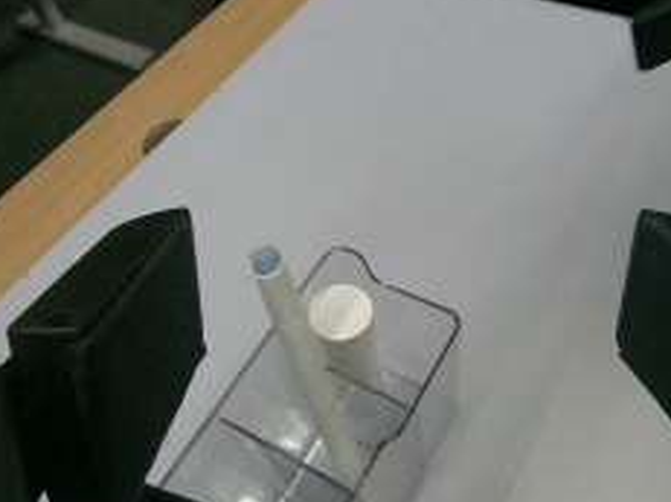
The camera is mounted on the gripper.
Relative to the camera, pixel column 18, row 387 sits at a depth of 7.4 cm.
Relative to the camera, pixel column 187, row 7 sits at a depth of 178.1 cm.
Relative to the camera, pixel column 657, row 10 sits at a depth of 23.5 cm.
